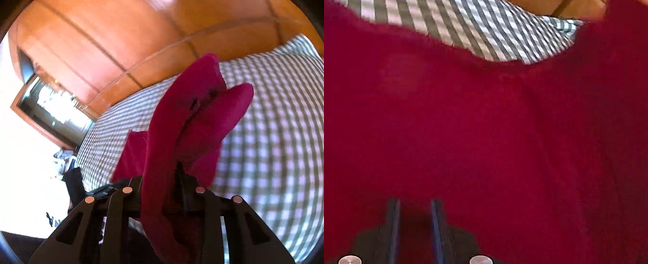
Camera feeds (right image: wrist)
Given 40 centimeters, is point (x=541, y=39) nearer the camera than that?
no
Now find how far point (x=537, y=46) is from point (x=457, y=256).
48.5 centimeters
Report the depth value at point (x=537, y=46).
51.6 centimeters
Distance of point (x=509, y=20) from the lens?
49.8 centimeters
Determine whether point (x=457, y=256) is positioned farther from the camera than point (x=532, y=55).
no
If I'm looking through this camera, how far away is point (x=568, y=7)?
71.2 centimeters
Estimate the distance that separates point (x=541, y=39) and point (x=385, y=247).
54.1 centimeters
